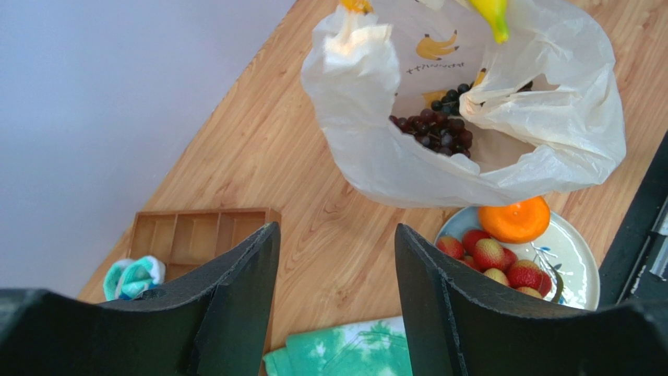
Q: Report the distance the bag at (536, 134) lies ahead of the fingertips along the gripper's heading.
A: Approx. 15.4 cm.
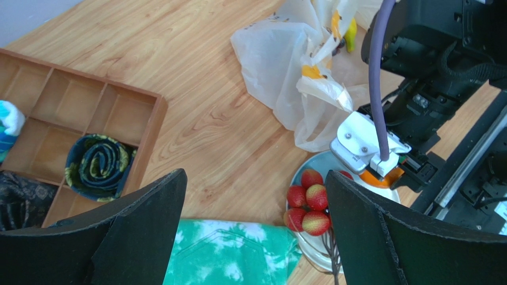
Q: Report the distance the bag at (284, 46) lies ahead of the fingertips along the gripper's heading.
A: Approx. 24.6 cm.
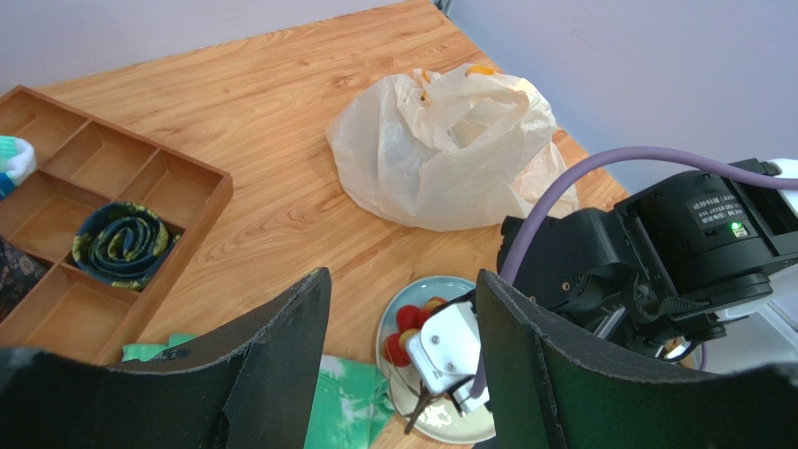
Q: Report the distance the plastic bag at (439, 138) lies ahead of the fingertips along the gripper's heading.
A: Approx. 25.3 cm.
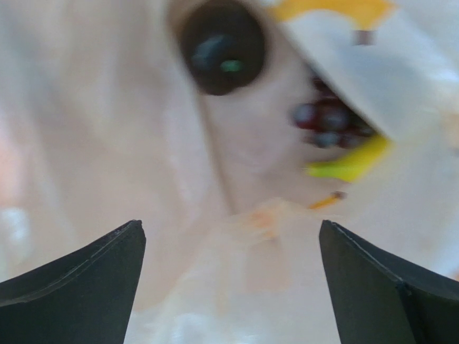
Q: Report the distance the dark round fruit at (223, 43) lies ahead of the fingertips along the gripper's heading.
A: Approx. 13.1 cm.
